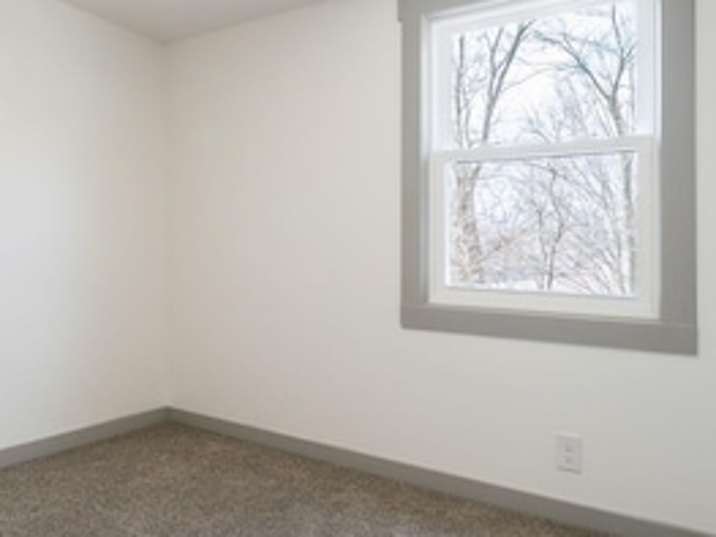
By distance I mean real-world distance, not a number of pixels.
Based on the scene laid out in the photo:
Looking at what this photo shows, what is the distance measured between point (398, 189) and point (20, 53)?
1920mm

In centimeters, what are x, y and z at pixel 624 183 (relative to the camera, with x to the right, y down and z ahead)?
(94, -31, 285)

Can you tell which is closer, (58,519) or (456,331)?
(58,519)

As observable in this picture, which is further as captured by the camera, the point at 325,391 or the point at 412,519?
the point at 325,391

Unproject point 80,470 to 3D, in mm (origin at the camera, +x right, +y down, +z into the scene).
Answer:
(-1331, 960, 3060)

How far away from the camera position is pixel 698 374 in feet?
8.59

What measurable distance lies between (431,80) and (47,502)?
2457 millimetres

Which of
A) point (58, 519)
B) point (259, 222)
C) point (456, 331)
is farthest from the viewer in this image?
point (259, 222)

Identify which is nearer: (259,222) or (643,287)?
(643,287)

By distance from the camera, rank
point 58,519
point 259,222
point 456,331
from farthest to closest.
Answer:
point 259,222
point 456,331
point 58,519

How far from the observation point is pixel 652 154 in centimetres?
275

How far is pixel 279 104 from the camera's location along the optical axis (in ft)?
11.7

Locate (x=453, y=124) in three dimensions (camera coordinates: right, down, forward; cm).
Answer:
(37, -62, 321)

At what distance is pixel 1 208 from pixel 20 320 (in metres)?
0.55

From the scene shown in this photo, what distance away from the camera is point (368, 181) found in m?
3.29

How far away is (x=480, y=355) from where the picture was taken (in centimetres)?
303

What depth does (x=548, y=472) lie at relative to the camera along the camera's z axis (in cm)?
288

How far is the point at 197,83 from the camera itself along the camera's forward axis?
152 inches

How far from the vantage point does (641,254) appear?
280 centimetres

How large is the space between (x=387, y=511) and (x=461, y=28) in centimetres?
206

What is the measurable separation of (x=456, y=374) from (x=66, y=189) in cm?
211

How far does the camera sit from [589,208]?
292 centimetres

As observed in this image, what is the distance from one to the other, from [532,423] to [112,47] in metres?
2.83
